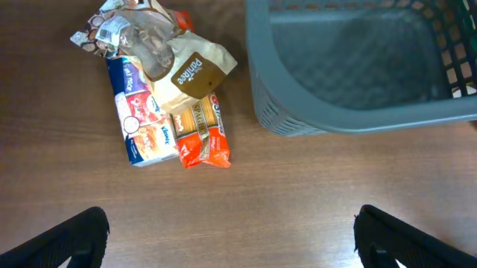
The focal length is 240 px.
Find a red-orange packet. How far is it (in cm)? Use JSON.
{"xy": [203, 144], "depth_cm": 38.4}
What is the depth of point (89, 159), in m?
0.409
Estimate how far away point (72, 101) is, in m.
0.426
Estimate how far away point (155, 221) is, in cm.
39.8
